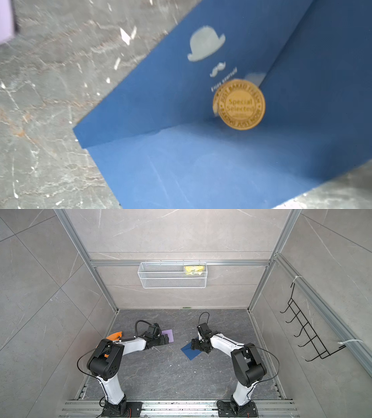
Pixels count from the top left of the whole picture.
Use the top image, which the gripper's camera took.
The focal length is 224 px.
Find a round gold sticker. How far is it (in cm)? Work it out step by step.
Pixel: (239, 103)
Edges: (221, 85), (259, 122)
Apparent size = √((259 − 221)² + (122 − 85)²) = 53 px
Physical size ≈ 2.7 cm
Depth = focal length × physical size / apparent size = 224 × 2.7 / 53 = 11.4 cm
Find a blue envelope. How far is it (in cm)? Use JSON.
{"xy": [344, 72], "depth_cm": 10.2}
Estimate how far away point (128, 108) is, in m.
0.14
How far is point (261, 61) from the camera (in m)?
0.11
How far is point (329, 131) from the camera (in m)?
0.11
